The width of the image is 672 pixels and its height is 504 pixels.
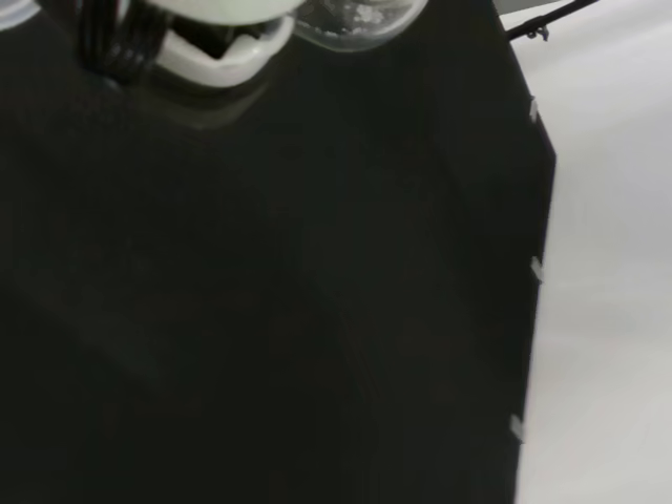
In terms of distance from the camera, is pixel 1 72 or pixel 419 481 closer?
pixel 1 72

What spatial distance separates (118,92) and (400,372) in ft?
1.176

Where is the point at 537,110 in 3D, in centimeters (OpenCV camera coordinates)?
(31.6, -22.7, 102.9)

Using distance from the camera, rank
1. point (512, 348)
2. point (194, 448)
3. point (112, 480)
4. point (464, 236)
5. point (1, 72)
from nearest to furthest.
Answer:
point (1, 72)
point (112, 480)
point (194, 448)
point (464, 236)
point (512, 348)

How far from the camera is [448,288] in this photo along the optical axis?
704mm

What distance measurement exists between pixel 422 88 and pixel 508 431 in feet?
1.394

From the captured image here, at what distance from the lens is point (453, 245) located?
725 mm

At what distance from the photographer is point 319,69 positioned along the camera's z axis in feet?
1.787

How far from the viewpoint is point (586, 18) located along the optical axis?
47.37 inches

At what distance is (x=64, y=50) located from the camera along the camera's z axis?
35.0 centimetres

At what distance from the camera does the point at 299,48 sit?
525 mm

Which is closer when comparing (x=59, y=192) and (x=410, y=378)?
(x=59, y=192)

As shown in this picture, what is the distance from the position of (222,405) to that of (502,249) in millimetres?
529

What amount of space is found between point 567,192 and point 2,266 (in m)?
0.884

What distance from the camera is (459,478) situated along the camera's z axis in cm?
67.2

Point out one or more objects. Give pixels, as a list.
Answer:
- clear glass weighing funnel (352,15)

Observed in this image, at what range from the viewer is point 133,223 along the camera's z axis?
1.233 feet

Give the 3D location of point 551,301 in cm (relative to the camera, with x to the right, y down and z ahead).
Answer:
(30.4, 7.0, 92.2)
